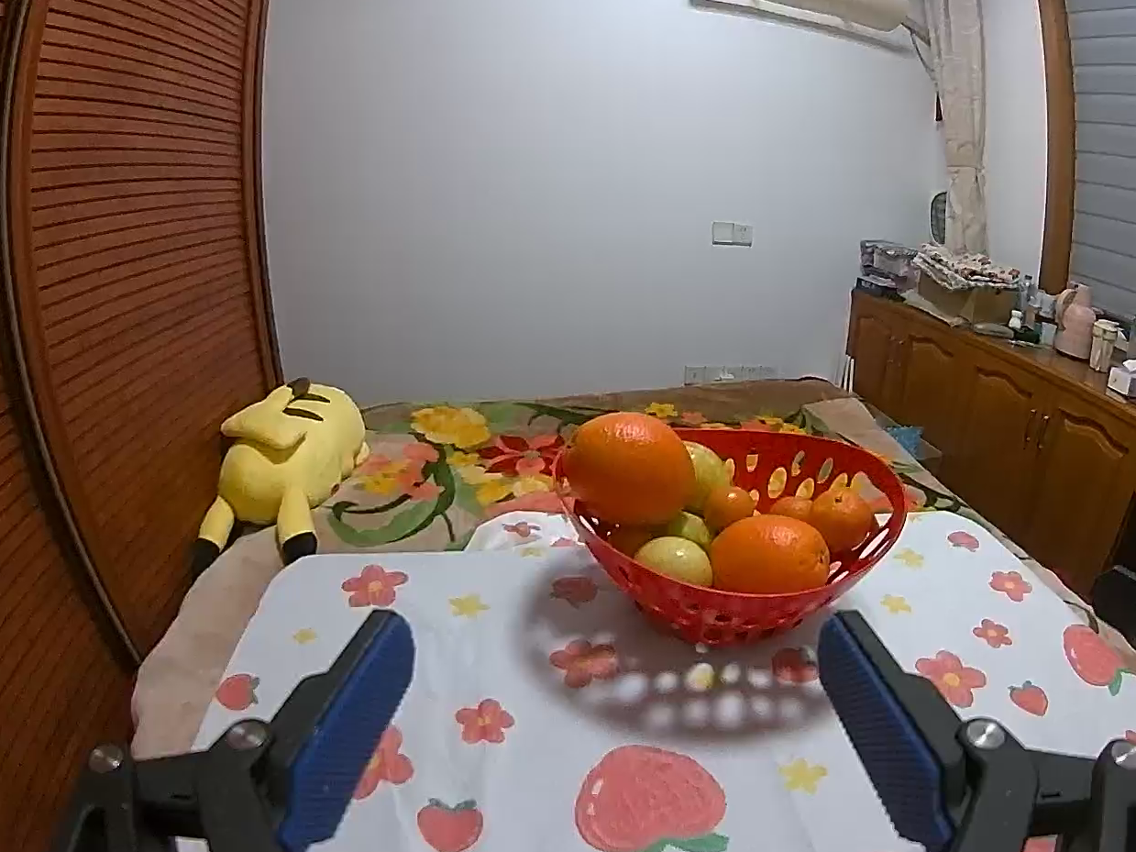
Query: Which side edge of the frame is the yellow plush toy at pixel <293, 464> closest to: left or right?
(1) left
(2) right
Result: (1) left
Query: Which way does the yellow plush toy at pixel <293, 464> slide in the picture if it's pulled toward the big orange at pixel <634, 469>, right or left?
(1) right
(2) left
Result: (1) right
